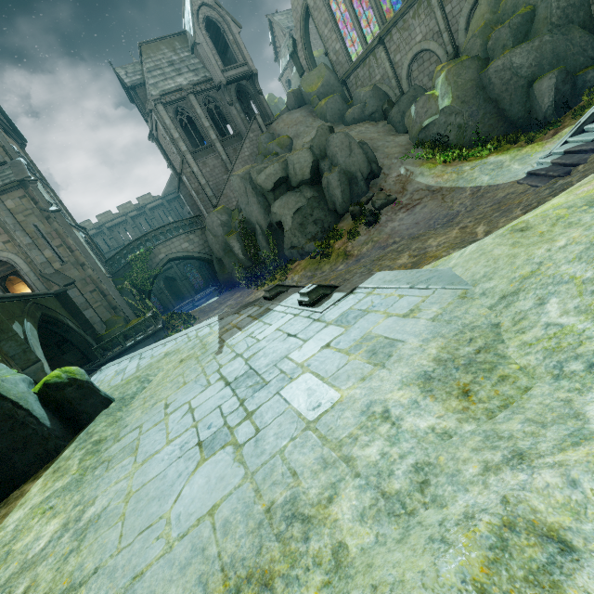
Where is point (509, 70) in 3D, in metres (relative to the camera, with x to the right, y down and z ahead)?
(10.55, -11.29, 14.78)

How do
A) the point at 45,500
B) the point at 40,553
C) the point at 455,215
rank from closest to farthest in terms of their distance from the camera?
the point at 40,553 < the point at 45,500 < the point at 455,215

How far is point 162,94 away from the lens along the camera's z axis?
92.2 ft

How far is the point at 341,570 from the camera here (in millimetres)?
2006

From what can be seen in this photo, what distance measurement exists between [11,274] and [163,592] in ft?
80.9

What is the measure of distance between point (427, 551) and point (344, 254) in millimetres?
15789

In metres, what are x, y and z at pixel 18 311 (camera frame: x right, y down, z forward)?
(-12.24, 0.63, 13.04)

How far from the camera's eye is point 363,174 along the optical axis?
62.3ft

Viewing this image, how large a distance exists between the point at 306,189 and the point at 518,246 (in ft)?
57.4

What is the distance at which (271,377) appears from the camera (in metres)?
5.04

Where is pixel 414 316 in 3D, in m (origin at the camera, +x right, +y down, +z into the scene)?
(1.78, 0.30, 4.49)

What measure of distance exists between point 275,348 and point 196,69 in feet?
116

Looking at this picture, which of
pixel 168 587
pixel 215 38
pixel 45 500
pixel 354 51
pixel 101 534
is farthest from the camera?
pixel 215 38

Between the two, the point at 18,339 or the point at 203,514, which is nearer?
the point at 203,514

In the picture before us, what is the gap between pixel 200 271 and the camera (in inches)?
1726

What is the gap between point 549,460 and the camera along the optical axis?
179 centimetres

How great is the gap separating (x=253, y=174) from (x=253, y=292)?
8872 mm

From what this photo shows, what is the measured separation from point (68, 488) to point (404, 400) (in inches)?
227

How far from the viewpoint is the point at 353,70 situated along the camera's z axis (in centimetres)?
2662

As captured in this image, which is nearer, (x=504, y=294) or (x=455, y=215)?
(x=504, y=294)

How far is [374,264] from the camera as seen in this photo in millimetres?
11156

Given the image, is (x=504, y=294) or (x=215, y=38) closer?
(x=504, y=294)

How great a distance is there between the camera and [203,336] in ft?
34.1
